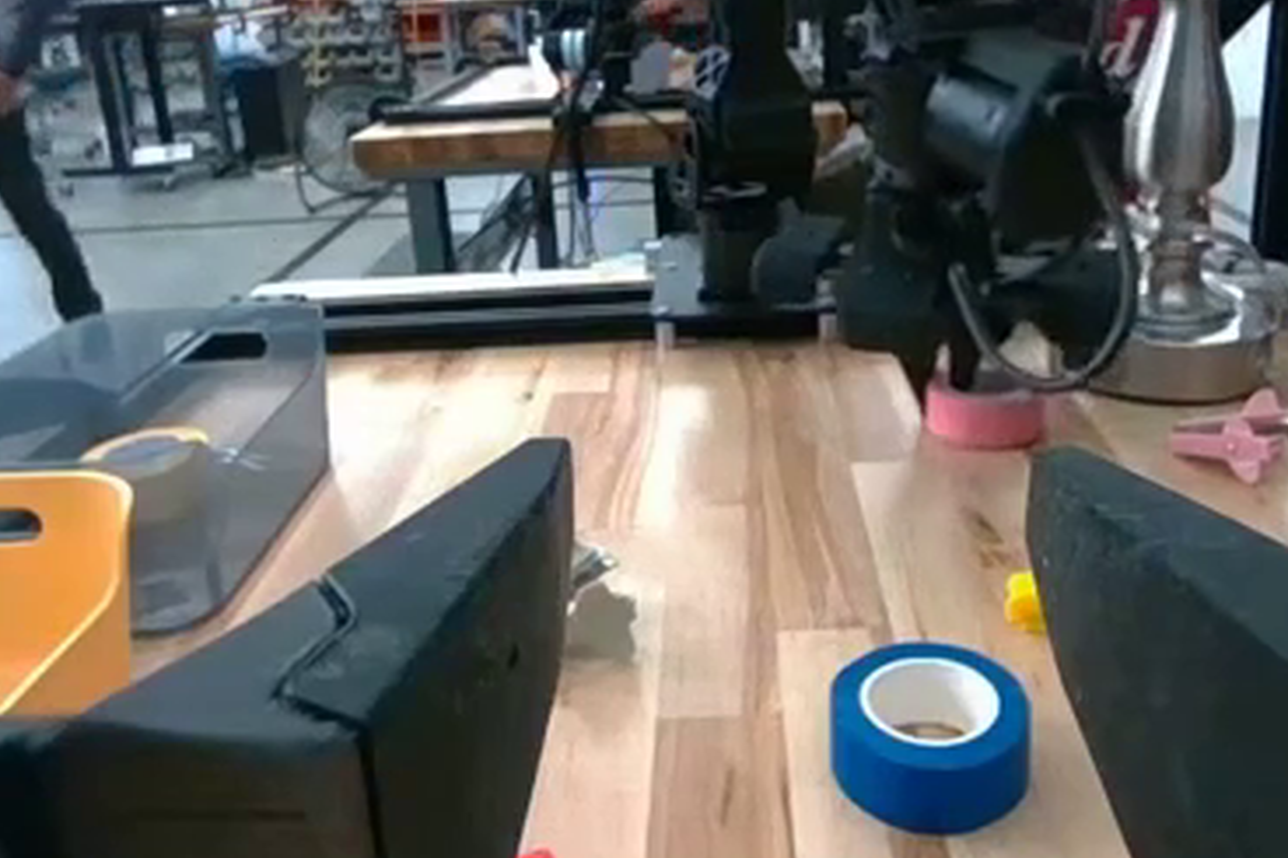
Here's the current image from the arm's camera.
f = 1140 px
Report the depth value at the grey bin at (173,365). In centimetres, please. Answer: 62.9cm.
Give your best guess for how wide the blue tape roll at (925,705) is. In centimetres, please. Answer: 6.2cm.
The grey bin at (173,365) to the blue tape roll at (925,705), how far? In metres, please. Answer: 0.456m.
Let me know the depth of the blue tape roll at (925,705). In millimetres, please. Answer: 388mm.
